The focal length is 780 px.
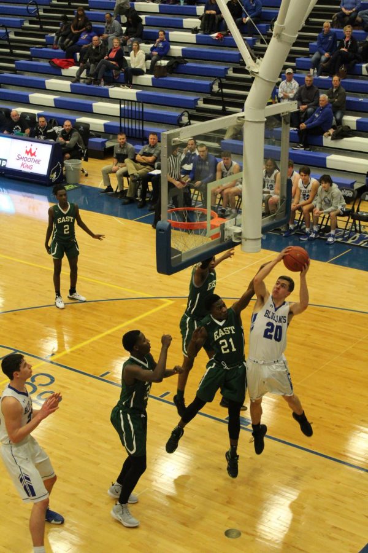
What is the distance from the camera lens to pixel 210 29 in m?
19.8

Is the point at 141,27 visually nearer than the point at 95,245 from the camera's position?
No

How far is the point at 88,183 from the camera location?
16.6 metres

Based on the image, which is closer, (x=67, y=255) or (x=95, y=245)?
(x=67, y=255)

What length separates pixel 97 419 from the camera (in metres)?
7.74

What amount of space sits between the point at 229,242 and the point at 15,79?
16.9m

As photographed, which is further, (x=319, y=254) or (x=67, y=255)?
(x=319, y=254)

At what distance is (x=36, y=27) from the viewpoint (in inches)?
934

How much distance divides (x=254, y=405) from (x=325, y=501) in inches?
38.7

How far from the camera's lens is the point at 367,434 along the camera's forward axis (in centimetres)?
747

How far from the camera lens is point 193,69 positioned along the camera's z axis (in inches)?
760

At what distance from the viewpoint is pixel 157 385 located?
8484 millimetres

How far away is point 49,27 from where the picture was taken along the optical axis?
76.9 feet

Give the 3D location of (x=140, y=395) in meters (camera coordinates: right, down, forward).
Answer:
(-0.34, 0.91, 5.97)

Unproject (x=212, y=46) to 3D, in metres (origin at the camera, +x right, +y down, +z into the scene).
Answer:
(0.73, -5.87, 19.83)

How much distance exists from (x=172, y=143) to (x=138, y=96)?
13743mm

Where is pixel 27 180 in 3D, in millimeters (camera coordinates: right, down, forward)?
(-3410, -2075, 16891)

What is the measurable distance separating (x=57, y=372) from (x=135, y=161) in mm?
7279

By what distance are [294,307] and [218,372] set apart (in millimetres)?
855

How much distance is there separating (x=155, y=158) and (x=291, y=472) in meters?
9.17

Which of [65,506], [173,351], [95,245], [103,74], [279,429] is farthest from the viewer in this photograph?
[103,74]

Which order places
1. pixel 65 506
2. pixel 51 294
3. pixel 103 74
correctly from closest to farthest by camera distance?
pixel 65 506
pixel 51 294
pixel 103 74

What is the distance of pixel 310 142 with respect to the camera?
1591cm
